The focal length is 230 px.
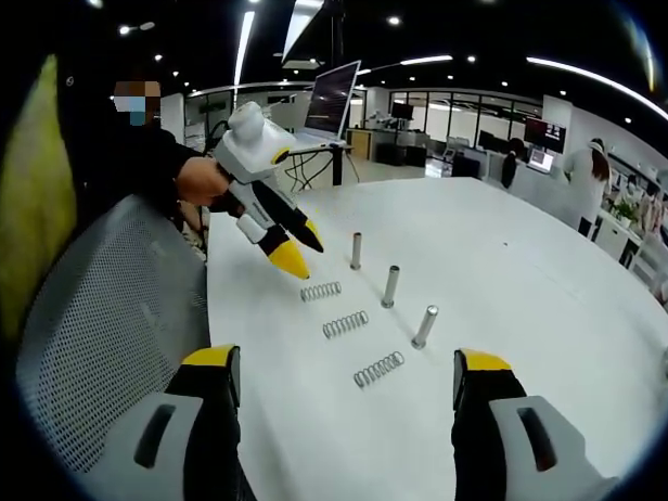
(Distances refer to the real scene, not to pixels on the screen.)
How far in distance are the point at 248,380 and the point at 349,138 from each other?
18.126 ft

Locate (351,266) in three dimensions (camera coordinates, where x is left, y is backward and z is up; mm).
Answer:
(-28, -356, -24)

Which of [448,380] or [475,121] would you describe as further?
[475,121]

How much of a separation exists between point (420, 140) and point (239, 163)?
18.308ft

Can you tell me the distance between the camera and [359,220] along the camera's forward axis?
0.50m

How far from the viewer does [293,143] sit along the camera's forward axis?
0.789ft

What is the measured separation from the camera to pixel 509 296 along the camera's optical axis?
0.929ft

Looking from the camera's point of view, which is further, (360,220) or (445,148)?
(445,148)

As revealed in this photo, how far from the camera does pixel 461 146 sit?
4.47 m

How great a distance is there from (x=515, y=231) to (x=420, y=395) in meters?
0.56

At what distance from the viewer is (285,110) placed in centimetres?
483.0

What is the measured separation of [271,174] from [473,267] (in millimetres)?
360

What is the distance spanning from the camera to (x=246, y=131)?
0.20 metres

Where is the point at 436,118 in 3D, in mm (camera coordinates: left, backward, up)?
(-2673, -4918, 3500)

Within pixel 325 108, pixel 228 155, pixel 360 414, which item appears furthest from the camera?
pixel 325 108

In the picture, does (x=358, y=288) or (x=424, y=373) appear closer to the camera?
(x=424, y=373)

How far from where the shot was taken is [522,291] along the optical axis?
11.44 inches

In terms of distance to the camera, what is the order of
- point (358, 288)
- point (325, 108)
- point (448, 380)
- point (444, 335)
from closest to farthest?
point (448, 380) → point (444, 335) → point (358, 288) → point (325, 108)

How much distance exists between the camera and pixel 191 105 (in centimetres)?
458.3

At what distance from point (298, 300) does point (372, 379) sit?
0.456 feet

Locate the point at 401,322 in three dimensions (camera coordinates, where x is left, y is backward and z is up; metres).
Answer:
(-0.081, -0.259, -0.087)

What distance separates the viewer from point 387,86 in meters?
5.04

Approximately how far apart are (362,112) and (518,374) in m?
6.53
